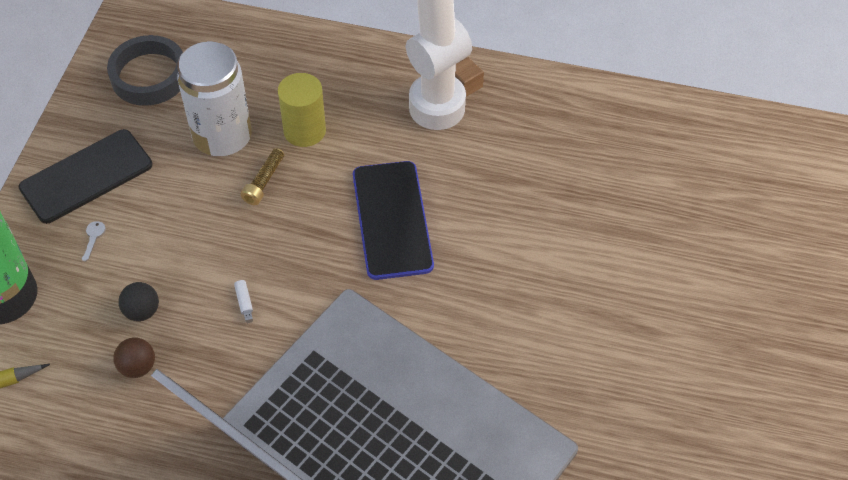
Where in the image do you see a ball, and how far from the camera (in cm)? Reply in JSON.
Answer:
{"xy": [138, 301], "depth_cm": 127.2}

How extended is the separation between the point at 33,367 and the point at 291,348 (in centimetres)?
27.2

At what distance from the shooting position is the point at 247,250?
4.450 ft

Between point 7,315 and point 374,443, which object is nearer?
point 374,443

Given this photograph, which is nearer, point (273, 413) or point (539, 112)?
point (273, 413)

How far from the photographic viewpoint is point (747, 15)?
8.500 feet

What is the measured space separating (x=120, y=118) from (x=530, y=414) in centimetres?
62.9

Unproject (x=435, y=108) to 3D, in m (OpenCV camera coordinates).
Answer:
(0.014, -0.158, 1.430)

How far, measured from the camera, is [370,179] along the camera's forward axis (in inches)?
55.25

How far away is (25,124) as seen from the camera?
7.886 feet

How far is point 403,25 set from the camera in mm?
2565

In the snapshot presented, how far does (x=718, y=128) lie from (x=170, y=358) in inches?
28.02

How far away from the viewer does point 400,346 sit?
1276mm

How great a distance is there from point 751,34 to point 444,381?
1589 millimetres

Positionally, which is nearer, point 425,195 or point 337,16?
point 425,195

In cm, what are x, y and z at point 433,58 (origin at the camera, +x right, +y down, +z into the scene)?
(1.1, -20.6, 134.9)

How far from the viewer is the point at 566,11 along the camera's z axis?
259.2 centimetres

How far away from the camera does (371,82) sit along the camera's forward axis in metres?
1.498
